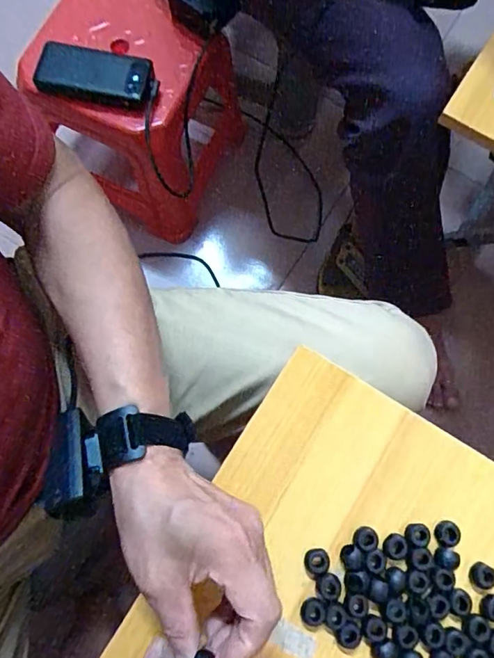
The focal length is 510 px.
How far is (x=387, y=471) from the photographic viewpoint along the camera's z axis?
0.396 metres

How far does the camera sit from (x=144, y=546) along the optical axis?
0.299 m

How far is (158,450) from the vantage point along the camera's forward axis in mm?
329

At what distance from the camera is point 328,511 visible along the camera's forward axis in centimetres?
38.9

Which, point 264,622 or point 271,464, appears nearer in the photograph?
point 264,622

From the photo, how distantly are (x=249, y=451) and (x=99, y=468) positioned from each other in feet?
0.376

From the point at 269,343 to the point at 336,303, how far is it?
7.4cm

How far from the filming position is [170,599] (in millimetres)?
296

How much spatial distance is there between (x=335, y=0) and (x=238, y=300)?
1.397 feet

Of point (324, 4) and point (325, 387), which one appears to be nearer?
point (325, 387)

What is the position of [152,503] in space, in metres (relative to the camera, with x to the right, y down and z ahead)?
(-0.056, 0.104, 0.306)

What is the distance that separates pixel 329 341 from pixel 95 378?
193mm

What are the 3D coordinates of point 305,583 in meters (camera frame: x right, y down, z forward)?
(0.042, 0.185, 0.372)

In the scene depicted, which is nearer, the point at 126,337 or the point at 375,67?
the point at 126,337

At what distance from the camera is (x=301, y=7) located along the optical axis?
2.225 feet

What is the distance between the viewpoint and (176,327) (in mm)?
461

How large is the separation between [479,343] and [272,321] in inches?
29.47

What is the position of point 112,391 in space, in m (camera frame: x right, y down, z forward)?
(-0.090, 0.042, 0.341)

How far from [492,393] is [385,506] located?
778mm

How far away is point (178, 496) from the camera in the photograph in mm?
308

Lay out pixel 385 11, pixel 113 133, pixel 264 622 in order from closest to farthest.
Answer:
pixel 264 622 < pixel 385 11 < pixel 113 133

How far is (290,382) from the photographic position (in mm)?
408

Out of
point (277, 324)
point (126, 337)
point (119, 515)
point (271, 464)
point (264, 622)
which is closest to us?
point (264, 622)
